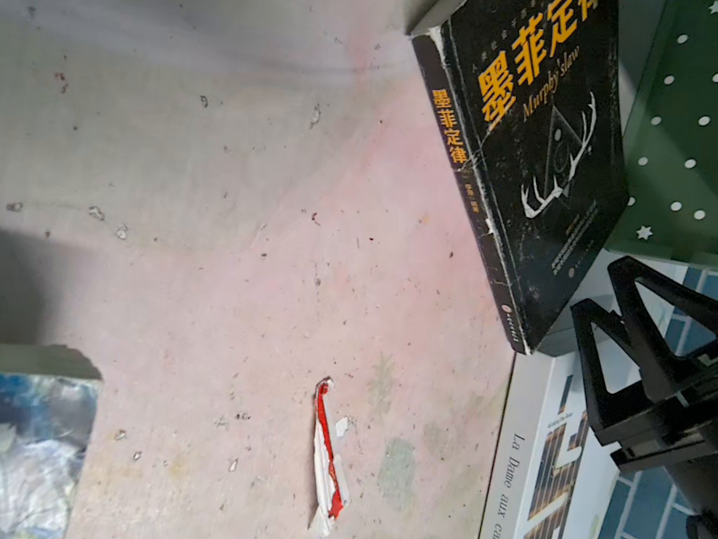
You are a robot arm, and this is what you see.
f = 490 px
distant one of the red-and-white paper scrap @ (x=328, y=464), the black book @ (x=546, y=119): the black book
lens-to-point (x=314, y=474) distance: 22.8 centimeters
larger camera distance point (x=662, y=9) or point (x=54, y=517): point (x=662, y=9)
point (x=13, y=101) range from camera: 11.9 centimeters
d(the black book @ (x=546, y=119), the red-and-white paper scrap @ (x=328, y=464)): 20.9 centimeters
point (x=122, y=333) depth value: 14.9 centimeters
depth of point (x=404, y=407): 26.9 centimeters
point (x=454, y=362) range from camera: 29.7 centimeters
